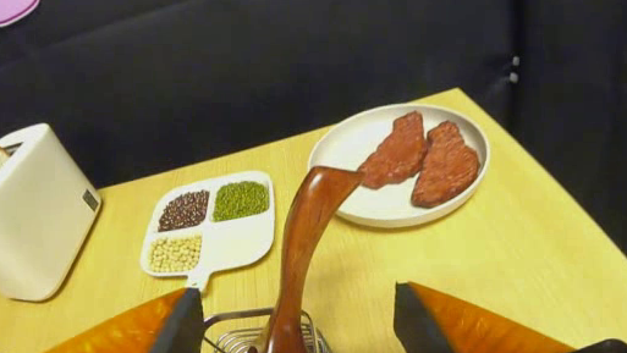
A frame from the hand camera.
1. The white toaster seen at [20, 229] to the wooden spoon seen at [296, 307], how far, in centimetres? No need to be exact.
Looks like 35 cm.
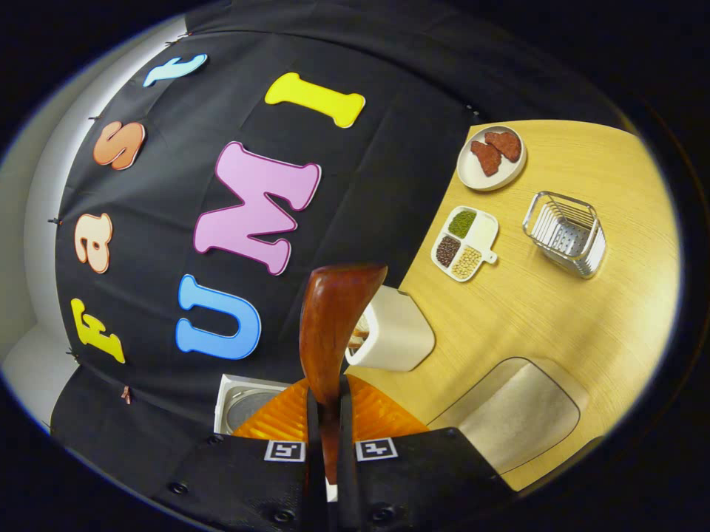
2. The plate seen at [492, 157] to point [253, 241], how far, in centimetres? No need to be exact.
Looks like 64 cm.
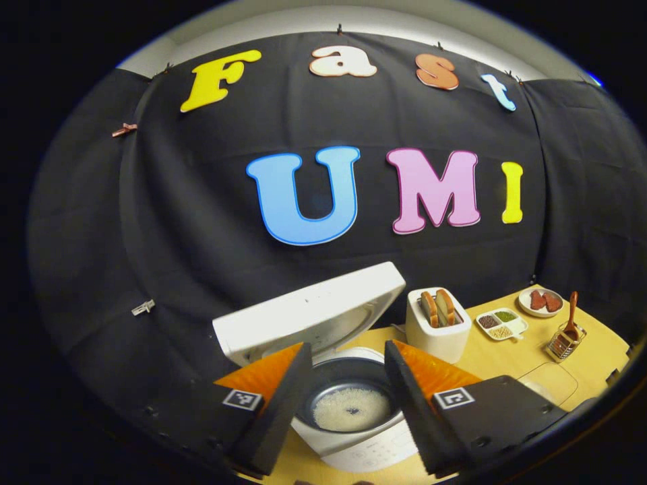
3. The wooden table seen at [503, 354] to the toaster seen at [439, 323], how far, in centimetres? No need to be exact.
Looks like 25 cm.
